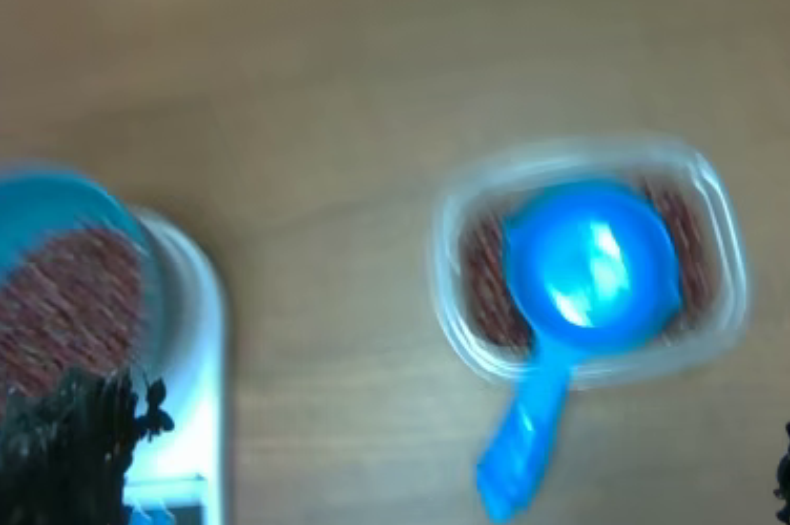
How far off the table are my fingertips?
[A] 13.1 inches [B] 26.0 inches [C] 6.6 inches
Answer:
A
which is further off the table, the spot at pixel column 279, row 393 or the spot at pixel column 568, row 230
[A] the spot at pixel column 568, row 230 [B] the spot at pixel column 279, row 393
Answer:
A
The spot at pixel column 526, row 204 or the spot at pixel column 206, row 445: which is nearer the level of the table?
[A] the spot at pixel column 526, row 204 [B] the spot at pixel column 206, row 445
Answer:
B
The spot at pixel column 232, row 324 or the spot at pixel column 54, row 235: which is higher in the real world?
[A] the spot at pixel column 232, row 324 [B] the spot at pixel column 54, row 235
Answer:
B
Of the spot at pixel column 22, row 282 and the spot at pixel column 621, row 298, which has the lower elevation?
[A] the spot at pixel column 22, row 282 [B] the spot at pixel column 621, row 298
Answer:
A
